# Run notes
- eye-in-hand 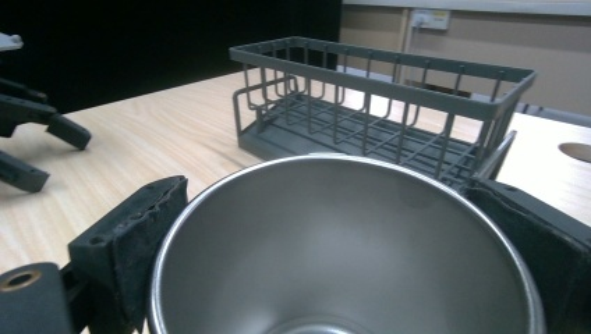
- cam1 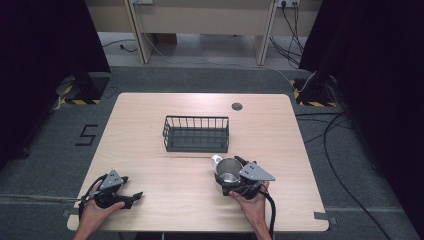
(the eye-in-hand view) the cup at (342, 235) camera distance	10 centimetres
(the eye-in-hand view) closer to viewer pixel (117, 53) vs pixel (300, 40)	Pixel (300, 40)
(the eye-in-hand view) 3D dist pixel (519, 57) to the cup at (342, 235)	160 centimetres
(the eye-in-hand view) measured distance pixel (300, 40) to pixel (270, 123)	10 centimetres
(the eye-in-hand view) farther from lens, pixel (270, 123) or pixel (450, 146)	Pixel (270, 123)
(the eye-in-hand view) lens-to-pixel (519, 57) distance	129 centimetres
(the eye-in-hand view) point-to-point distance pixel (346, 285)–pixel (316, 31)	144 centimetres
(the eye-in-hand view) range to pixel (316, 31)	138 centimetres
